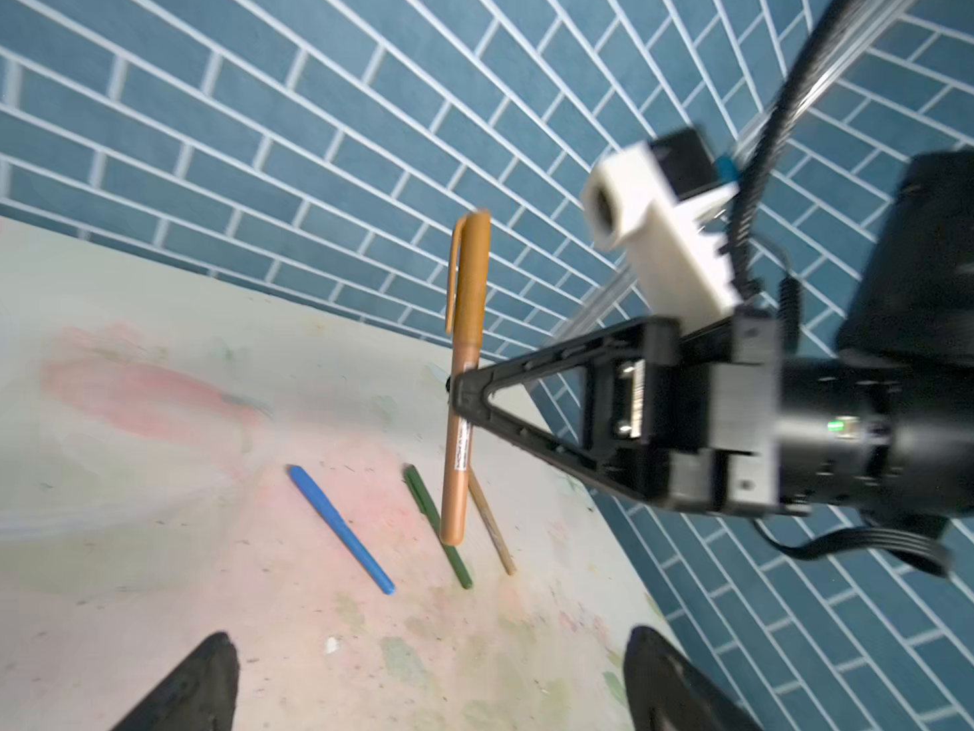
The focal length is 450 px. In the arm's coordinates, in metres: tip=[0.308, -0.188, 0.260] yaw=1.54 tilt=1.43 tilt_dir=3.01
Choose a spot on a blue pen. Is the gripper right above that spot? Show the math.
Blue pen: pixel (337, 528)
Spot straight below the gripper: below the picture
Offset right in the picture ≈ 0.075 m
Offset up in the picture ≈ 0.214 m
Picture right, in the arm's axes = (cos(yaw), sin(yaw)) = (cos(1.54), sin(1.54)) = (0.031, 1.000)
Picture up, in the arm's axes = (-sin(yaw), cos(yaw)) = (-1.000, 0.031)
Move = offset right × picture right + offset up × picture up = 0.075 × (0.031, 1.000) + 0.214 × (-1.000, 0.031) = (-0.212, 0.082) m
New position = tip + move = (0.308, -0.188) + (-0.212, 0.082) = (0.096, -0.106) m
Distance to move = √((-0.212)² + 0.082²) = 0.227 m
Lined up (within 0.02 m)? 0.227 ≥ 0.02, so no
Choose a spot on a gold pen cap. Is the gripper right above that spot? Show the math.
Gold pen cap: pixel (472, 263)
Spot straight below the gripper: below the picture
Offset right in the picture ≈ -0.001 m
Offset up in the picture ≈ 0.126 m
Picture right, in the arm's axes = (cos(yaw), sin(yaw)) = (cos(1.54), sin(1.54)) = (0.031, 1.000)
Picture up, in the arm's axes = (-sin(yaw), cos(yaw)) = (-1.000, 0.031)
Move = offset right × picture right + offset up × picture up = -0.001 × (0.031, 1.000) + 0.126 × (-1.000, 0.031) = (-0.126, 0.003) m
New position = tip + move = (0.308, -0.188) + (-0.126, 0.003) = (0.182, -0.185) m
Distance to move = √((-0.126)² + 0.003²) = 0.126 m
Lined up (within 0.02 m)? 0.126 ≥ 0.02, so no
